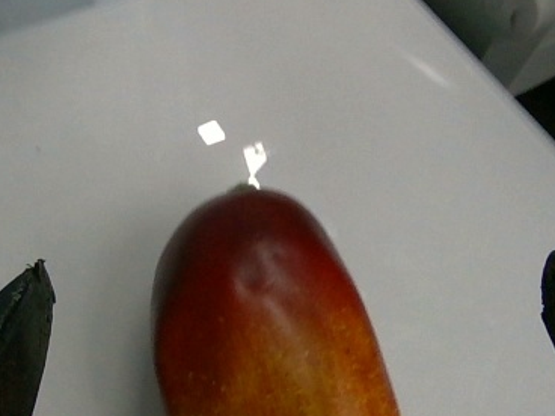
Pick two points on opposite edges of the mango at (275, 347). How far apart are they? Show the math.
Physical size ≈ 5.6 cm
Opposite edges: (158, 376), (370, 325)
Apparent size = √((370 - 158)² + (376 - 325)²) = 218 px
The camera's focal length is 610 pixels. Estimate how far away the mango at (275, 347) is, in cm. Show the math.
Distance = focal length × physical size / apparent size = 610 × 5.6 / 218 = 15.7 cm
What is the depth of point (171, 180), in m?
0.234
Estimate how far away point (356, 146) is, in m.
0.252
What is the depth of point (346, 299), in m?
0.158
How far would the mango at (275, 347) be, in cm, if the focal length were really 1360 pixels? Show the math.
Distance = focal length × physical size / apparent size = 1360 × 5.6 / 218 = 34.9 cm
